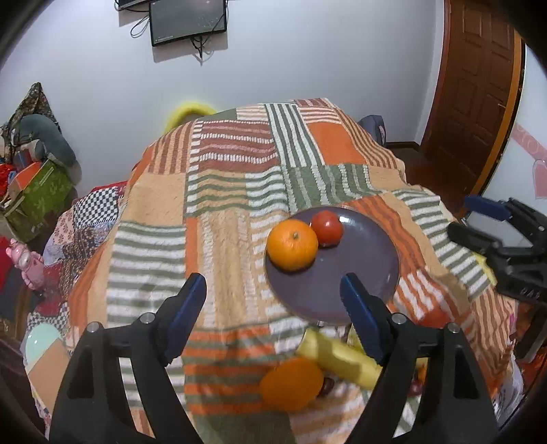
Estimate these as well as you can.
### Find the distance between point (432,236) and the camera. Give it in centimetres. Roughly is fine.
30 cm

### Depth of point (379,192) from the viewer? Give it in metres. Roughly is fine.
0.39 m

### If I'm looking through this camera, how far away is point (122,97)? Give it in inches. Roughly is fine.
31 in

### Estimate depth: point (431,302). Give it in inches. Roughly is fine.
8 in

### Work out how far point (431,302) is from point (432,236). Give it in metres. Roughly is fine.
0.14 m

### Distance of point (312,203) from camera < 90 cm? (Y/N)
Y

